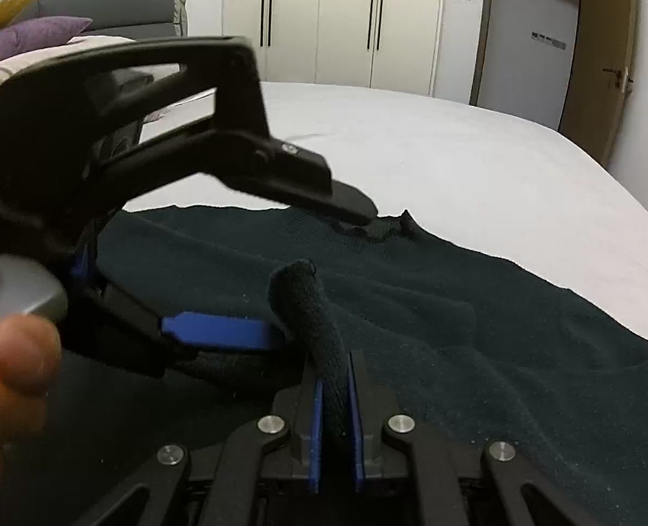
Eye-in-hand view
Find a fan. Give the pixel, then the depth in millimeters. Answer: Fan not found.
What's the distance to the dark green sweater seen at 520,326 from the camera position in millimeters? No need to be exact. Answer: Approximately 193 millimetres.
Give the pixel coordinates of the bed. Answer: 493,159
